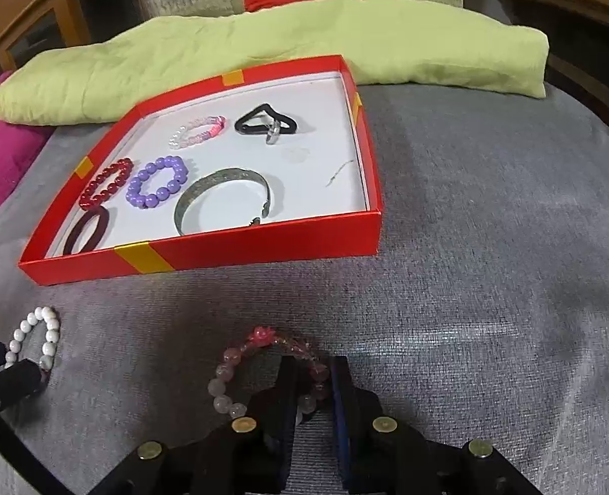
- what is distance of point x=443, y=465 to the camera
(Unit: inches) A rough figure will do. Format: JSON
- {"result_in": 2}
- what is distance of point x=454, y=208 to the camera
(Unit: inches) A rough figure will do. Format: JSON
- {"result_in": 7}
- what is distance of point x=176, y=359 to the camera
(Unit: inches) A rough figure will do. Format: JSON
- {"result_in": 5}
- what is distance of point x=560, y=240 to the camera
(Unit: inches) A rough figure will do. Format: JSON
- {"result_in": 6}
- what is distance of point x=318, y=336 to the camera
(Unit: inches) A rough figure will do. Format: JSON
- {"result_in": 5}
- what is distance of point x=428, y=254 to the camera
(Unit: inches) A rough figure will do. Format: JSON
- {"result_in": 6}
